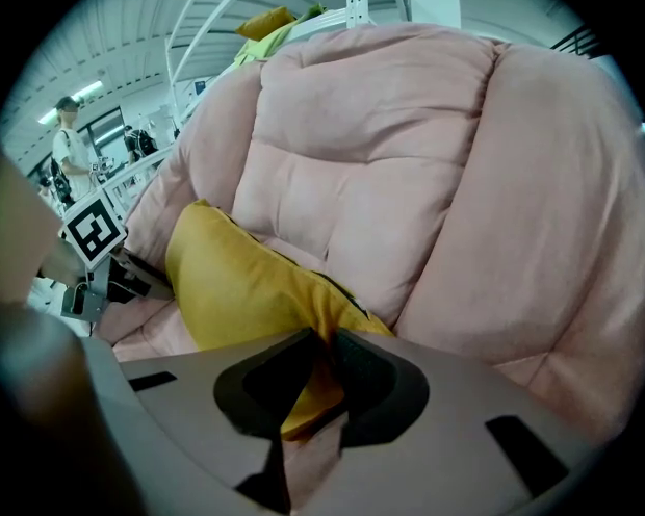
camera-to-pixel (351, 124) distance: 14.1cm
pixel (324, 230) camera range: 19.3cm
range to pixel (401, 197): 13.4cm
